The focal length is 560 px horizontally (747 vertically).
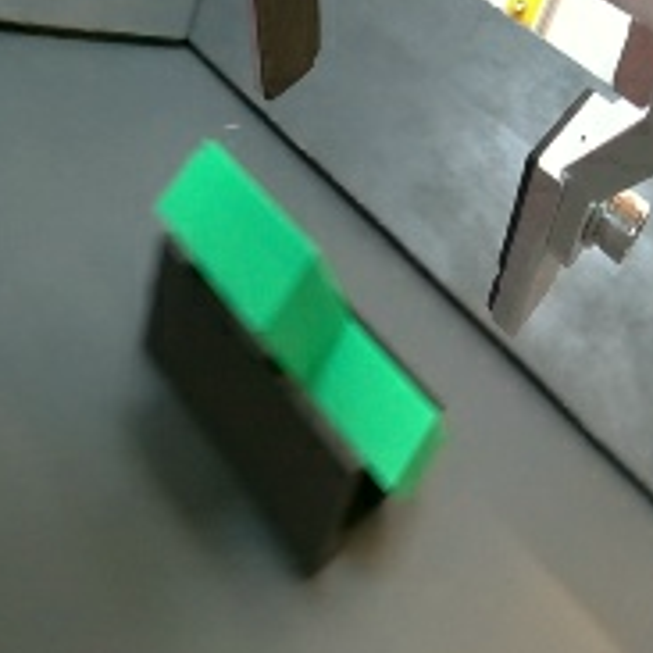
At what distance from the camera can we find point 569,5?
0.525 m

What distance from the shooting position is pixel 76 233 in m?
0.310

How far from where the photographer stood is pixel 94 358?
0.260 metres

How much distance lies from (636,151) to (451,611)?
196 mm

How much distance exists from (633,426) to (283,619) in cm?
27.7

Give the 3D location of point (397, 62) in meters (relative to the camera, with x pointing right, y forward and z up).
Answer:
(0.065, 0.495, 0.180)

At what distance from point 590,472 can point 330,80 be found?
32.9 cm

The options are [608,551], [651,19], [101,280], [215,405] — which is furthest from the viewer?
[608,551]

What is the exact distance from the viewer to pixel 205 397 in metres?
0.251

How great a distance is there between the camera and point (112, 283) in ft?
0.972

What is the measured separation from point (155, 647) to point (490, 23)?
0.459 metres

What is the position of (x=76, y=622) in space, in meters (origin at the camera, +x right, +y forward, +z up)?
(-0.080, 0.187, -0.071)

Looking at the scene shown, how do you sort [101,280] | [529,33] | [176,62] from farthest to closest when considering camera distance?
1. [176,62]
2. [529,33]
3. [101,280]

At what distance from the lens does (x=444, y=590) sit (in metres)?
0.253

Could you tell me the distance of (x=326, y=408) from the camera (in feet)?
0.783

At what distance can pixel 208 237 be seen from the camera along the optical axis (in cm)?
20.8

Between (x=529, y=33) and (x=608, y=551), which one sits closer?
(x=608, y=551)

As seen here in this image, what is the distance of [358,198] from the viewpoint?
466 millimetres

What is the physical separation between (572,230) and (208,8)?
0.539 m

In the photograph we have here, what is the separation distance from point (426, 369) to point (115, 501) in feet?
0.669

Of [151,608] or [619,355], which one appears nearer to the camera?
[151,608]

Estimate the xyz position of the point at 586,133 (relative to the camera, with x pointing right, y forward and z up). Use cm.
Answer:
(4.6, 9.4, 2.5)

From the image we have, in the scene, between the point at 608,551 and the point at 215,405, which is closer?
the point at 215,405
